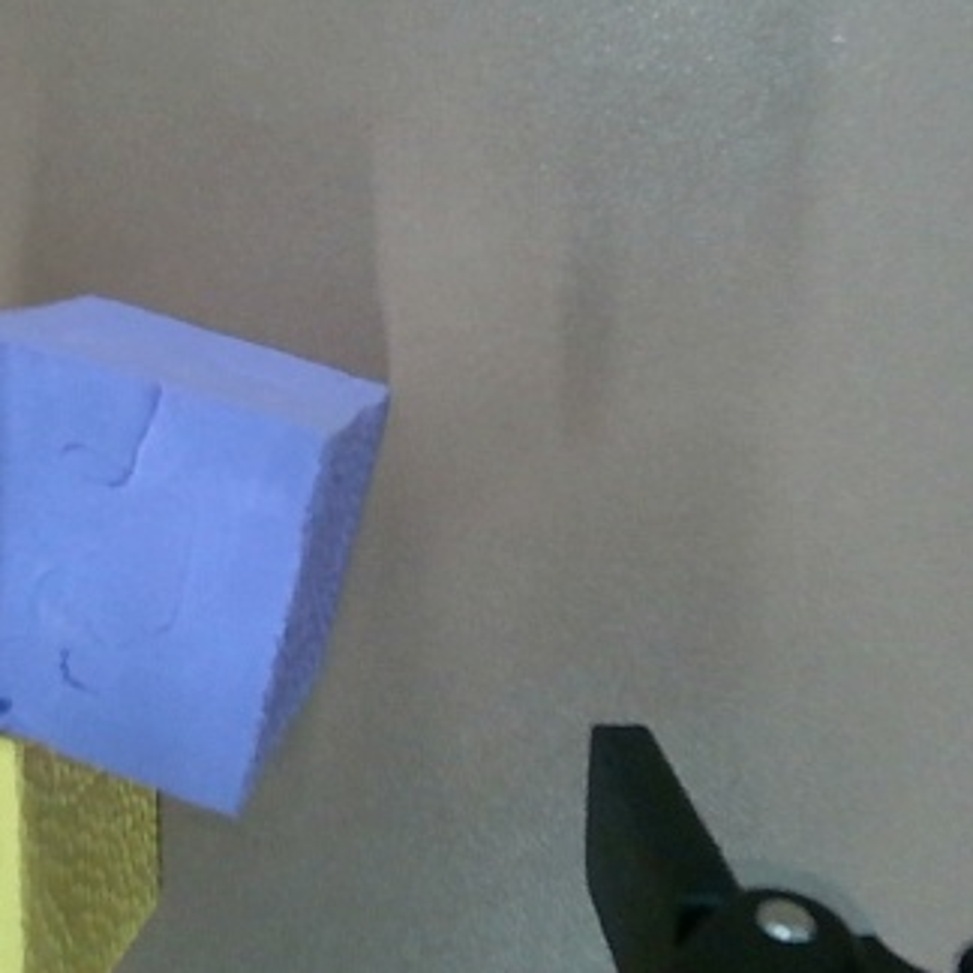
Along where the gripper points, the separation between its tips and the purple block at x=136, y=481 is 0.9 cm.
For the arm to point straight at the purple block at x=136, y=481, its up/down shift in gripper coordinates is 4.1 cm up.
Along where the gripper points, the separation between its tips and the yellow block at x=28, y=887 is 1.5 cm.
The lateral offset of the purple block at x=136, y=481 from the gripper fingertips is 1.7 cm left.
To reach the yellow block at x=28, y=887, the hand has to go left.
